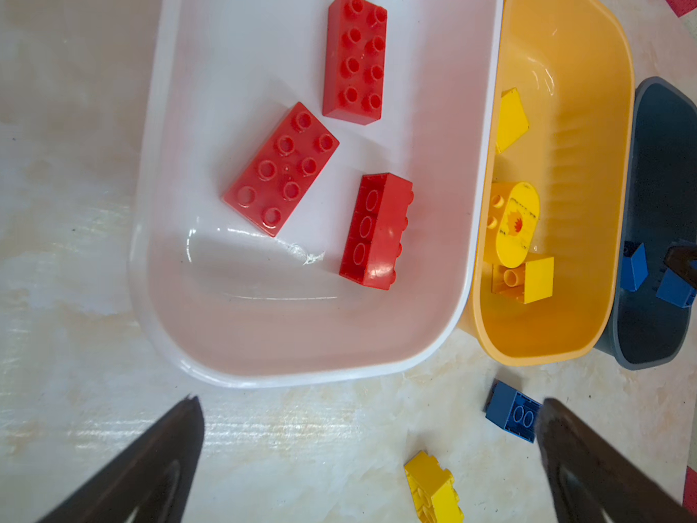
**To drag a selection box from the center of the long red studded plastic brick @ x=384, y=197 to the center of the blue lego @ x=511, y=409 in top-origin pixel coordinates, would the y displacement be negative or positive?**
positive

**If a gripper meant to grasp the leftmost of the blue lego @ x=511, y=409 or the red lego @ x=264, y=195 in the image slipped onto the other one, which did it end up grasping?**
the blue lego

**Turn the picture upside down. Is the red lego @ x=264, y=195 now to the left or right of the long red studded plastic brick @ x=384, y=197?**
right

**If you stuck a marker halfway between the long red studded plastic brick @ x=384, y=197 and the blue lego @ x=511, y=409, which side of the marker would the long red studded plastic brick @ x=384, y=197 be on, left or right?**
left

